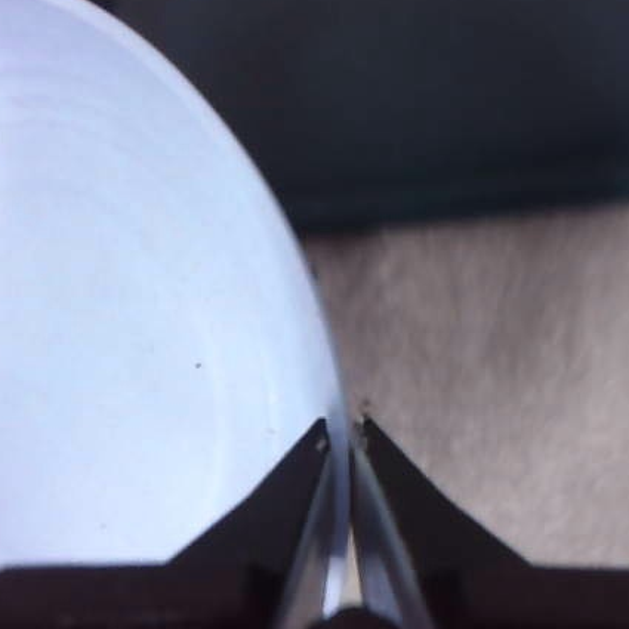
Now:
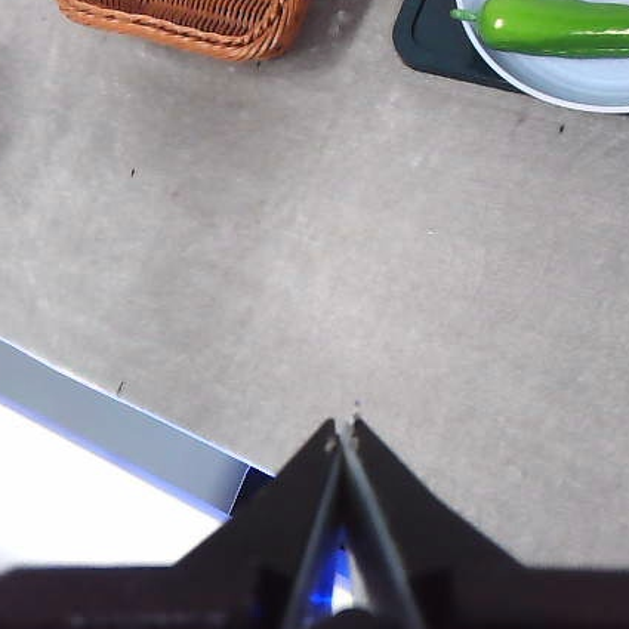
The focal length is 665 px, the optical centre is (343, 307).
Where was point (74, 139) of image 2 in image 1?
out of view
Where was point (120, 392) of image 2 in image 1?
out of view
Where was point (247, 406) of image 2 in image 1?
out of view
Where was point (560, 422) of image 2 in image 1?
out of view
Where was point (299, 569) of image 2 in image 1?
on the gripper
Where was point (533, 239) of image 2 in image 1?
hidden
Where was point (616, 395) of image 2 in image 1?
out of view
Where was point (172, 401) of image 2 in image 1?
out of view
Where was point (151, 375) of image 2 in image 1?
out of view
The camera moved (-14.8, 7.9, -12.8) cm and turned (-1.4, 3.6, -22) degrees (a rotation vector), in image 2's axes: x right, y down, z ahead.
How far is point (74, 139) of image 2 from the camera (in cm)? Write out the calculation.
Match in image 1: out of view, so can't triangulate
Estimated depth ≈ 52.0 cm
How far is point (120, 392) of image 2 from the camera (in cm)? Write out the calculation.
Match in image 1: out of view, so can't triangulate
Estimated depth ≈ 46.1 cm
